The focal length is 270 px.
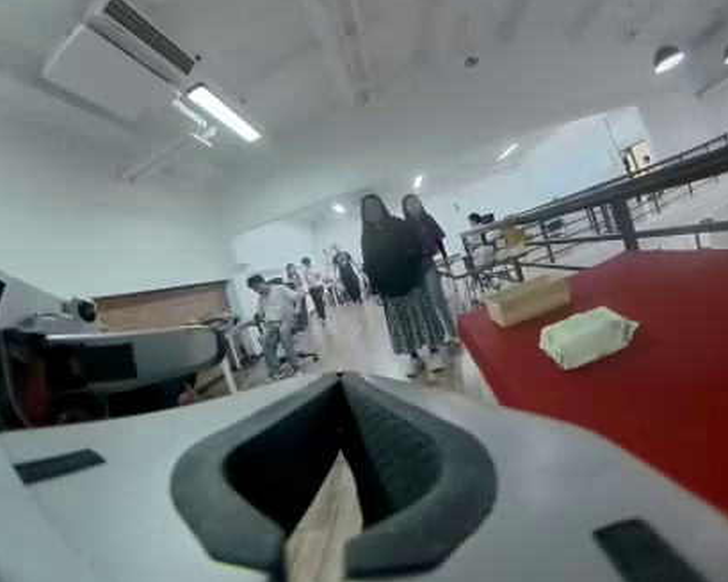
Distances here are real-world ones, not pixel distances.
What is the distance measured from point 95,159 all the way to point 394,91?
4.210m

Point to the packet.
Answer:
(588, 333)

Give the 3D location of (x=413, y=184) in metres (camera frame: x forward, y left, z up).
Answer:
(5.014, -1.026, 2.096)

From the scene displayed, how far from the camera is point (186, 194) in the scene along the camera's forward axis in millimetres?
3392

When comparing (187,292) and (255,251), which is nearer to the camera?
(187,292)

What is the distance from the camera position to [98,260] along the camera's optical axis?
197.2cm

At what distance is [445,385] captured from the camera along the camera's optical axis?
2014 mm

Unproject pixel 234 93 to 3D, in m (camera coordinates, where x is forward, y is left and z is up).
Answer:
(2.411, 1.542, 2.320)

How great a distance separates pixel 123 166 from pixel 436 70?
4717mm

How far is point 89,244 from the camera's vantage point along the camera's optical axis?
73.79 inches

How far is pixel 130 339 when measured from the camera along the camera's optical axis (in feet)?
0.374

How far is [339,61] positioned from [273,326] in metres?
3.350

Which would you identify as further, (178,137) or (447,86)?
(447,86)

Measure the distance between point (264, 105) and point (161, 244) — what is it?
2315mm

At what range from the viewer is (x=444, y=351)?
260.0cm

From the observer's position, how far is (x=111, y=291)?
6.876ft

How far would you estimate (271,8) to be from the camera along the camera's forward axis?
1514 mm
